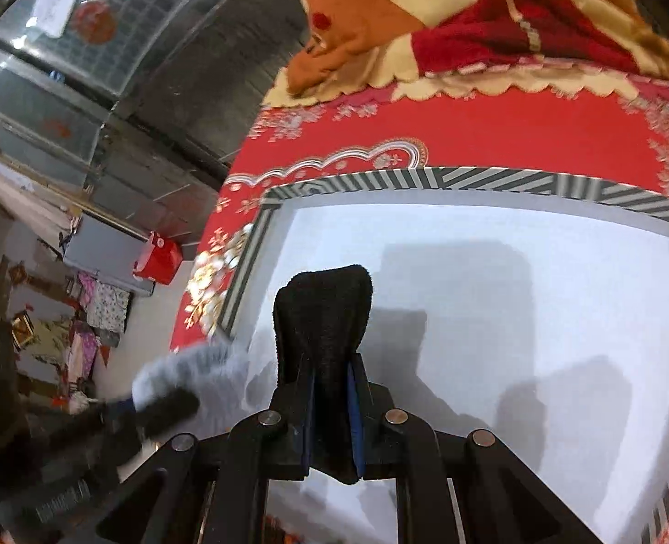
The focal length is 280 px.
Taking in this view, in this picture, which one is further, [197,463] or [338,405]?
[338,405]

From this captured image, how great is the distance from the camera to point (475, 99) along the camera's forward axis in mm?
200

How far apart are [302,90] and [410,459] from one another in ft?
1.397

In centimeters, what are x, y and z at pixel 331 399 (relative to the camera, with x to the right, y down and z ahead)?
(-0.1, 5.0, 10.3)

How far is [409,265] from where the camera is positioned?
0.587 feet

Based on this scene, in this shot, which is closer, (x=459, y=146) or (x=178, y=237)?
(x=459, y=146)

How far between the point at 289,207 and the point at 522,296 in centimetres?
20.4

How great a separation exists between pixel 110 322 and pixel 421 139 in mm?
3481

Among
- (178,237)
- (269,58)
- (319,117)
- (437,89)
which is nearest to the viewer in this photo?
(437,89)

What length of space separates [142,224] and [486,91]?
8.392 ft

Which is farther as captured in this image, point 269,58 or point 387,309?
point 269,58

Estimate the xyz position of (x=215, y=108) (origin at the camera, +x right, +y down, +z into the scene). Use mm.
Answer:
(-365, -520, 722)

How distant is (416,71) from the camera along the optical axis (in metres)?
0.238

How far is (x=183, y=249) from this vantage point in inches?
86.47

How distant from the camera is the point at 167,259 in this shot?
6.852ft

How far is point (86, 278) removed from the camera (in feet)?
9.552

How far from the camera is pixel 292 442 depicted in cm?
6.9

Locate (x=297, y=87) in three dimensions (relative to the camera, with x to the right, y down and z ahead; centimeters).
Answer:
(-5.0, -26.6, 34.1)

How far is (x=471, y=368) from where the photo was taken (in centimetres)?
13.6

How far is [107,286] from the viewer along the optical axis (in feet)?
7.818

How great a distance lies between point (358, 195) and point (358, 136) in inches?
3.65

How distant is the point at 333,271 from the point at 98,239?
2767mm

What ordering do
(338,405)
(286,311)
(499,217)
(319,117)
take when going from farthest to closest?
(319,117) > (499,217) > (286,311) > (338,405)
